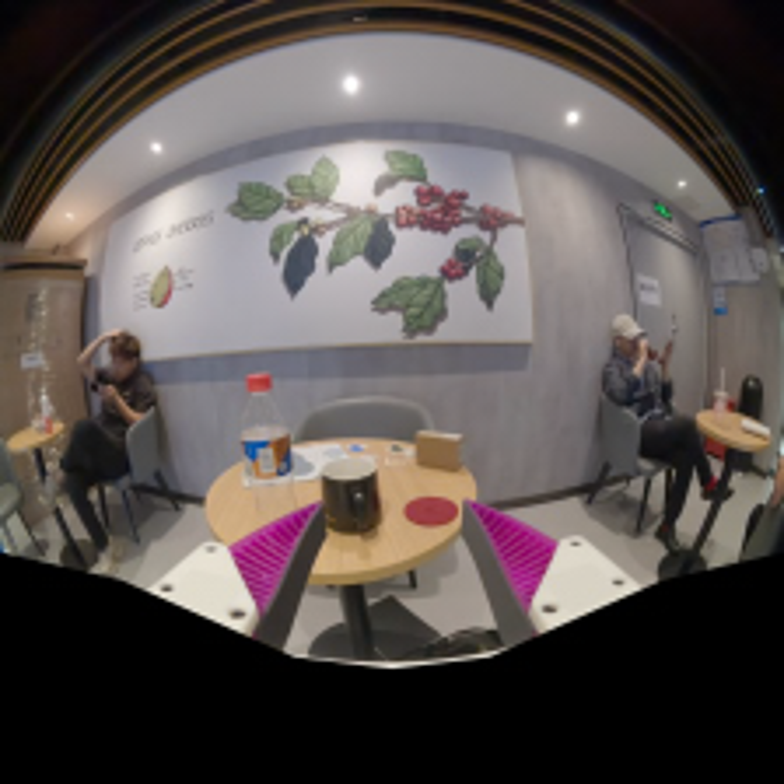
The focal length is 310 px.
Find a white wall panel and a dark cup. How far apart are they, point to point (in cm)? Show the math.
White wall panel: at (334, 239), depth: about 142.9 cm
Dark cup: at (351, 491), depth: about 41.8 cm
Difference across the image: about 95.3 cm
Depth difference = 142.9 - 41.8 = 101.1 cm
Straight-line distance = sqrt(difference across the image^2 + depth difference^2) = sqrt(95.3^2 + 101.1^2) = 138.9 cm
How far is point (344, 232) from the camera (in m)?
1.424
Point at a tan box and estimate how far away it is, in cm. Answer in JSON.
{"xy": [442, 449], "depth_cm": 64.5}
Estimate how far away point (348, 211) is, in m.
1.406
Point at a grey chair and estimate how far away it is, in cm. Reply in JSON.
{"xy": [362, 421], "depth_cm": 142.8}
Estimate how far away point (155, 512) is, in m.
1.546
